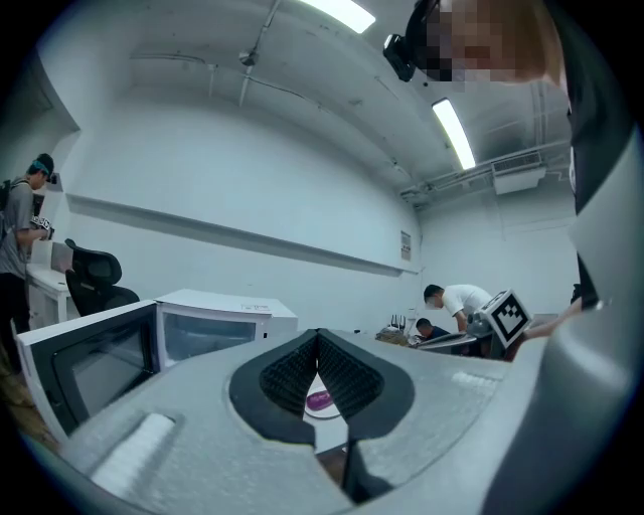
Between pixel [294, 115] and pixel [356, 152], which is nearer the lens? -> Looking at pixel [356, 152] and pixel [294, 115], what sits nearer the lens is pixel [294, 115].
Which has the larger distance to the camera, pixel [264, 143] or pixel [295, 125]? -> Between pixel [264, 143] and pixel [295, 125], the one lying at greater depth is pixel [295, 125].
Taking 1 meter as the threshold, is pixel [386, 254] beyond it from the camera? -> yep
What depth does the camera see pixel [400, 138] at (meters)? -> The estimated depth of pixel [400, 138] from the camera is 1.83 meters.
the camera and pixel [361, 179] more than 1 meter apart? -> yep
